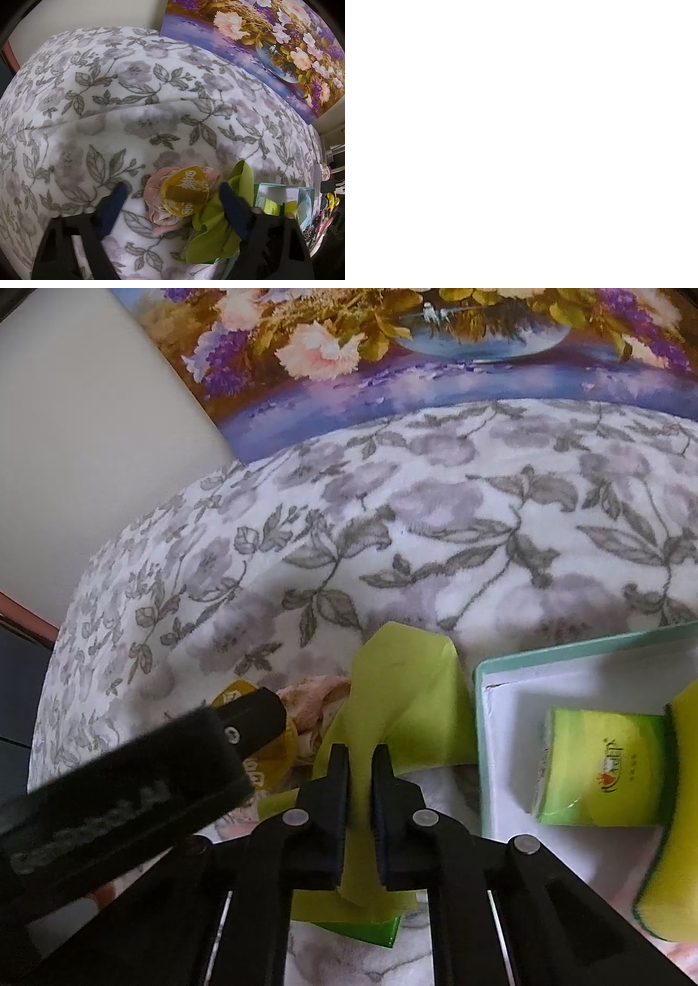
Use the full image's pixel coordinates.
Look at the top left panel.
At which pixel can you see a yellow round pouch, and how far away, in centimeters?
[185,191], 11.5 centimeters

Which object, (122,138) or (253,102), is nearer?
(122,138)

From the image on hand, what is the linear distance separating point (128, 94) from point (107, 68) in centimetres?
8.0

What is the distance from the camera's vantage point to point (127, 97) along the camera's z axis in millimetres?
178

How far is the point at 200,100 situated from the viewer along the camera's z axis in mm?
182

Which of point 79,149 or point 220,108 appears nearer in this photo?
point 79,149

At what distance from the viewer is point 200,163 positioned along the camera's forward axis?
17.1 centimetres

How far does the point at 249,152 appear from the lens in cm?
19.2

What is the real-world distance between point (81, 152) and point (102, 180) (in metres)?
0.05

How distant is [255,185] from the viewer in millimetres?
151

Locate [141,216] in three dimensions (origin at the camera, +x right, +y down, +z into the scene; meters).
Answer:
(-0.036, 0.083, 0.141)

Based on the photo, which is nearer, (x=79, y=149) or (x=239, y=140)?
(x=79, y=149)

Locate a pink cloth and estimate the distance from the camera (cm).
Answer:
[168,218], 12.5 cm

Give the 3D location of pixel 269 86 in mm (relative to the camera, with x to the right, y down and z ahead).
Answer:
(272, -172, 266)

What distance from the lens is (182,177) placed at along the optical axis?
11.4cm

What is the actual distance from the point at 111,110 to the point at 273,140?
0.30 meters

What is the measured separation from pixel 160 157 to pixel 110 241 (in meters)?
0.13

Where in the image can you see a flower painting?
[269,43]

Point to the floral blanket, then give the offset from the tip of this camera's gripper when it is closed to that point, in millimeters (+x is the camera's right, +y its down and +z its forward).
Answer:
[151,96], offset (-31, -111, 54)

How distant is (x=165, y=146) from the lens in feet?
0.55

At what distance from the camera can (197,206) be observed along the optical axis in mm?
123
